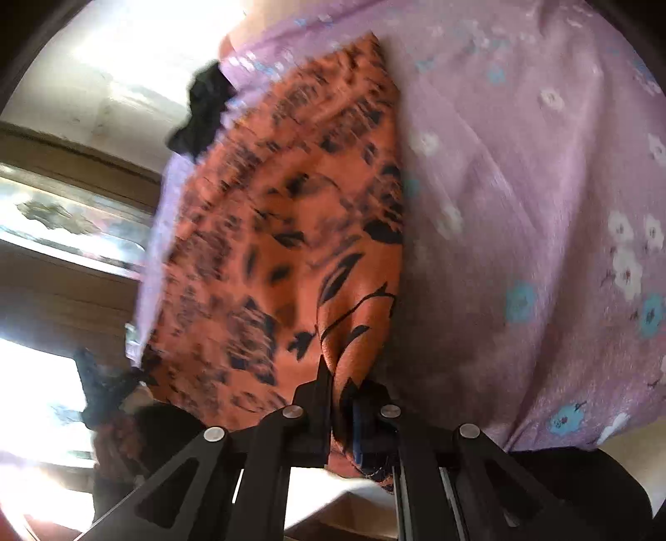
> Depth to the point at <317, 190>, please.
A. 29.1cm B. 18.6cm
B. 18.6cm
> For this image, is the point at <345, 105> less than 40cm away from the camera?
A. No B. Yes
B. Yes
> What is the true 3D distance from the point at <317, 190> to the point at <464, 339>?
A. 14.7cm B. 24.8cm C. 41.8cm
A. 14.7cm
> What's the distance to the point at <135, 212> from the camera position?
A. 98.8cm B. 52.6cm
A. 98.8cm
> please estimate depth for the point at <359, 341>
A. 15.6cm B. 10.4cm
B. 10.4cm
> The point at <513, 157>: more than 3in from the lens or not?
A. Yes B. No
A. Yes
